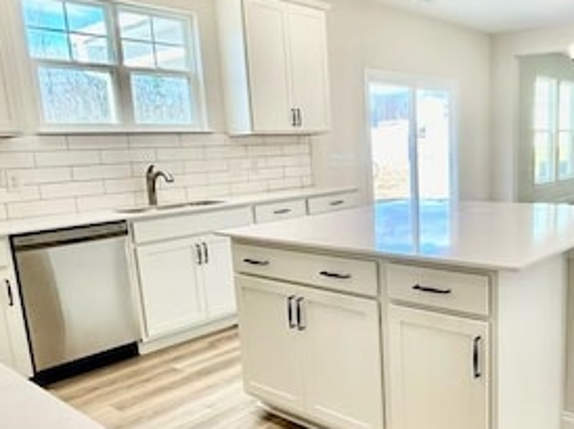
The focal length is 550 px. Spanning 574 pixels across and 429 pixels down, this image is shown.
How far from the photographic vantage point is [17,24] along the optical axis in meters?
3.50

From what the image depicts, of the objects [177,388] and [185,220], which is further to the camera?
[185,220]

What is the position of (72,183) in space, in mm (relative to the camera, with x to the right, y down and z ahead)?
(-1275, -175, 3771)

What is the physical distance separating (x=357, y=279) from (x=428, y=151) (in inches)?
192

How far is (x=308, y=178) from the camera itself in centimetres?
506

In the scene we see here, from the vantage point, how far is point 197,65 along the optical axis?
421cm

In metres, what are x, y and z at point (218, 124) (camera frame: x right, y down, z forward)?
(-0.45, -0.66, 4.36)

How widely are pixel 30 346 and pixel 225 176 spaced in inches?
72.7

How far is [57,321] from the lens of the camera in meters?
3.23

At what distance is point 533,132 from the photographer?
7.65 metres

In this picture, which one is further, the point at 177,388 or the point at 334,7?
the point at 334,7

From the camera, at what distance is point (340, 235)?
2192mm

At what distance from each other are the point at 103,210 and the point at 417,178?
148 inches

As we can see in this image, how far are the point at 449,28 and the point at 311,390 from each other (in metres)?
5.54

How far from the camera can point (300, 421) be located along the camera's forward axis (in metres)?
2.45

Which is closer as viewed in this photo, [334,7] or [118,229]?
[118,229]

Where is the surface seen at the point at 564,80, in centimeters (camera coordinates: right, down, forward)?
(469, -225, 862)

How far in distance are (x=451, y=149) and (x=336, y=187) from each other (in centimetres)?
240

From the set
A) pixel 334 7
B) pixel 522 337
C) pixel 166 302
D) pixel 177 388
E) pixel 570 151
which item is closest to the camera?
pixel 522 337

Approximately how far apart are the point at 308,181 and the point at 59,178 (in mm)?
2079

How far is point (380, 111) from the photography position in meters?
5.88

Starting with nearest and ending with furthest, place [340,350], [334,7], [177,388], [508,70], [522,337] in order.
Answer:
1. [522,337]
2. [340,350]
3. [177,388]
4. [334,7]
5. [508,70]

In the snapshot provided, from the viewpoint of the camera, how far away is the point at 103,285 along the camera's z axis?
3380mm
